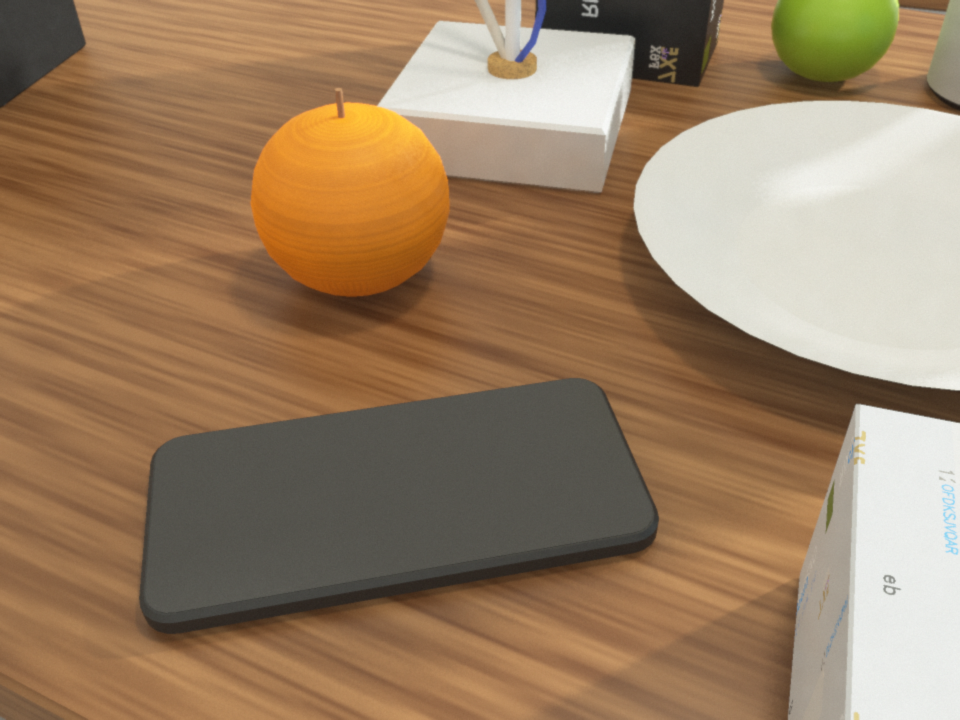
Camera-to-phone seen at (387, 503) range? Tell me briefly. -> About 28 centimeters.
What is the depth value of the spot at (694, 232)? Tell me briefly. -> Estimated at 38 centimeters.
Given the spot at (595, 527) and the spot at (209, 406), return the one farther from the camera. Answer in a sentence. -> The spot at (209, 406) is further away.
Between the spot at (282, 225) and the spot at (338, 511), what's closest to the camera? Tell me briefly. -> The spot at (338, 511), it seems.
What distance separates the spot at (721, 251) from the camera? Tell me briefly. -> Estimated at 37 centimeters.
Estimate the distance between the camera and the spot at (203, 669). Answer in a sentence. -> The depth is 25 centimeters.
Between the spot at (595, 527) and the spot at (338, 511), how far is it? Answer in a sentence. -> It's about 7 centimeters.
